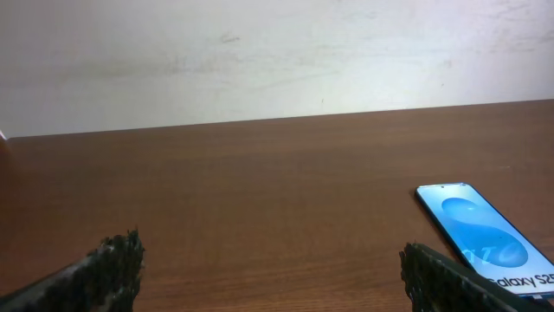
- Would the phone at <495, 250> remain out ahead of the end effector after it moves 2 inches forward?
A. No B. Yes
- B. Yes
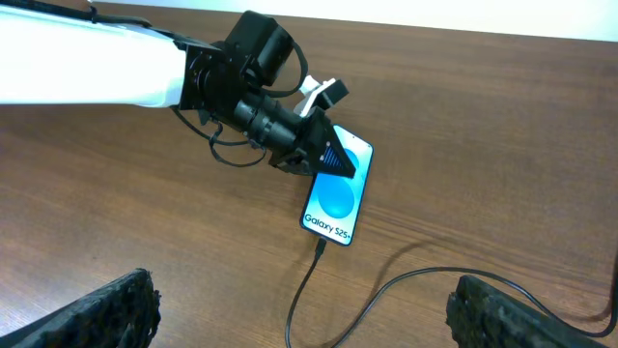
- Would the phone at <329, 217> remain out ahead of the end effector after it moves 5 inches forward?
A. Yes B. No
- A. Yes
